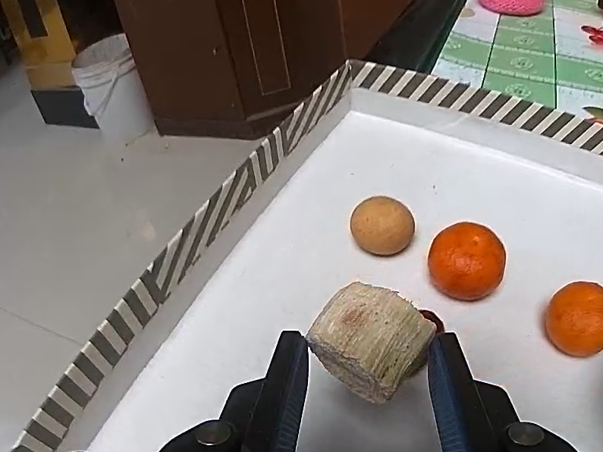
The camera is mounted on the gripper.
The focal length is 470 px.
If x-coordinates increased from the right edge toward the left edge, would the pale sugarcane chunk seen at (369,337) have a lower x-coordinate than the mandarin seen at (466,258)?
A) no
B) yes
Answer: A
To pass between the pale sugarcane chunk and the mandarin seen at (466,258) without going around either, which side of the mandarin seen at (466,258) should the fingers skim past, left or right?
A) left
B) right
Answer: A
